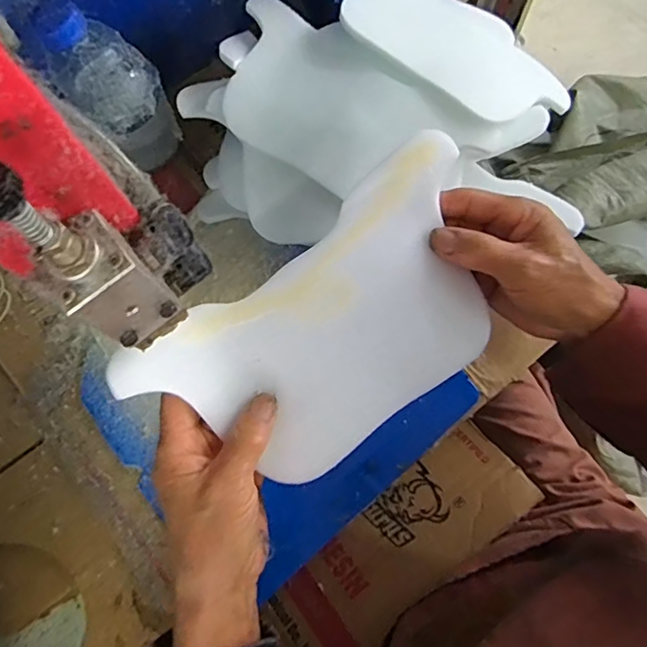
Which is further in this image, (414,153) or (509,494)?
(509,494)

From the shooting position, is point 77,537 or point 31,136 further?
point 77,537

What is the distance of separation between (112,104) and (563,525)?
57.9 cm

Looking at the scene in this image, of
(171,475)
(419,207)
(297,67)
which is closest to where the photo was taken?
(171,475)

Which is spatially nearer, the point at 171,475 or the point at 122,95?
the point at 171,475

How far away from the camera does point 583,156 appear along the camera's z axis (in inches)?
32.73

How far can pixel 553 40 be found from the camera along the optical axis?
1.40 metres

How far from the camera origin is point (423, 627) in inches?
17.31

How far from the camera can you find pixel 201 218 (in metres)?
0.56

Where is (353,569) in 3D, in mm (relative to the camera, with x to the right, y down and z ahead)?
(31, 252, 553)

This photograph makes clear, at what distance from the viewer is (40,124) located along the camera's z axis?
18.4 cm

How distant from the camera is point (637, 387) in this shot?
35.2 centimetres

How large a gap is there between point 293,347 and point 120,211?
0.459 ft

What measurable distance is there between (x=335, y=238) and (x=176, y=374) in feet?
0.42

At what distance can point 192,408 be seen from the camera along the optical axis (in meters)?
0.34

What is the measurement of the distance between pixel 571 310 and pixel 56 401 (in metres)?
0.46

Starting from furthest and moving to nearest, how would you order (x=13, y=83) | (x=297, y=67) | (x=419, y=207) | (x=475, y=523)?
(x=475, y=523) > (x=297, y=67) > (x=419, y=207) > (x=13, y=83)

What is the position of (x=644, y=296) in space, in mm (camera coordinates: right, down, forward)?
(205, -17, 345)

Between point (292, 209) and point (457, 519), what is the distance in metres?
0.36

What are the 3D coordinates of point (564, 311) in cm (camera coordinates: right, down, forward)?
(15.0, -0.8, 33.6)

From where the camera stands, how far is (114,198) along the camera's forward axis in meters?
0.24

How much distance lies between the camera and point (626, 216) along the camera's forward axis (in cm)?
65.2

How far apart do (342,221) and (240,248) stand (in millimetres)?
241
